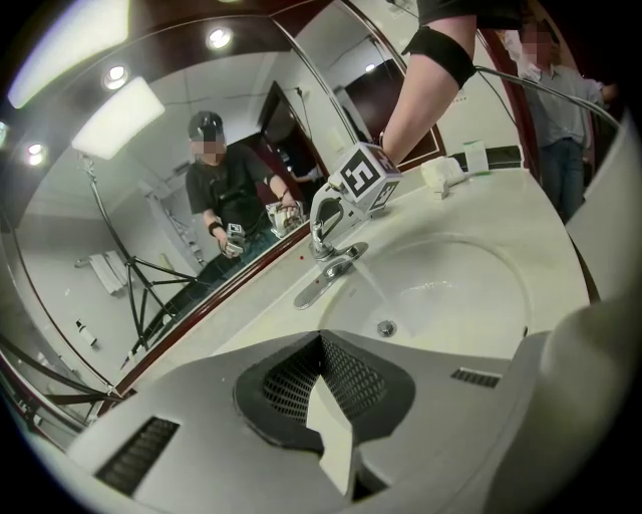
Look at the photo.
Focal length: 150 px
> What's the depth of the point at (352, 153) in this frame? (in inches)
Approximately 7.4 in.
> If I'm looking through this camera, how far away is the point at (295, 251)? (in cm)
Depth: 43.9 cm.
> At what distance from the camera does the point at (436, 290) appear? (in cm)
Approximately 33.6 cm.
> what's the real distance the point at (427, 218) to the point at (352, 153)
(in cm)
Roughly 34.8 cm.
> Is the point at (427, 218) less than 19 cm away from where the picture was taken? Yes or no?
No
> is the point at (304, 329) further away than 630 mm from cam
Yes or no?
No
